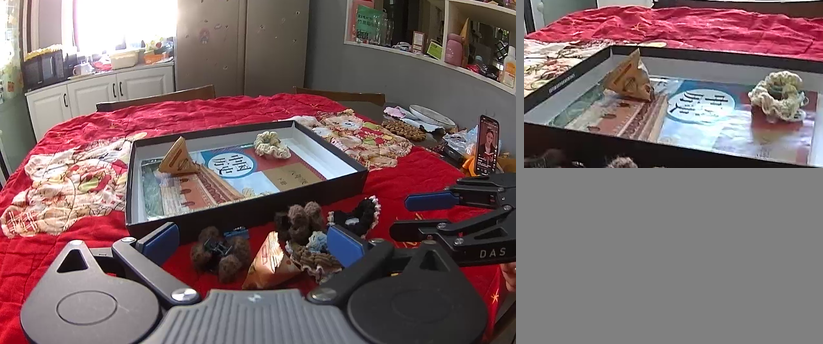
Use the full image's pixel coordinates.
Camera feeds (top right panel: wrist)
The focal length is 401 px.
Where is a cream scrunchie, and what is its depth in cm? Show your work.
Position in the image: (778, 96)
Endpoints: (748, 96), (805, 96)
Apparent size = 805 - 748 = 57 px
Physical size ≈ 5.8 cm
Distance = focal length · physical size / apparent size = 401 · 5.8 / 57 = 40.8 cm
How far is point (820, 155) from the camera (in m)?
0.322
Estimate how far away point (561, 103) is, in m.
0.429
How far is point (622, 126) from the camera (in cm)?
38.8
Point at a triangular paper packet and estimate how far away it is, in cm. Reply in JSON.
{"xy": [631, 84], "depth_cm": 42.7}
